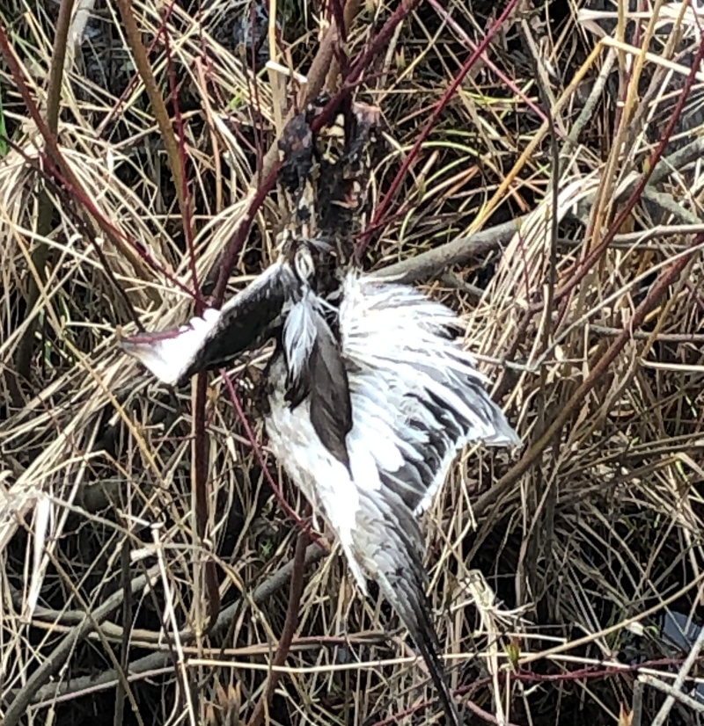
quick q: the fallen branch at <150, 660> under 2 m from the cam? Answer yes or no.
yes
Find the depth of the surface at <610, 272>. A rough figure will do.
1.19 m
Of the surface at <399, 365> and the surface at <69, 442>, which has the smaller depth?
the surface at <399, 365>
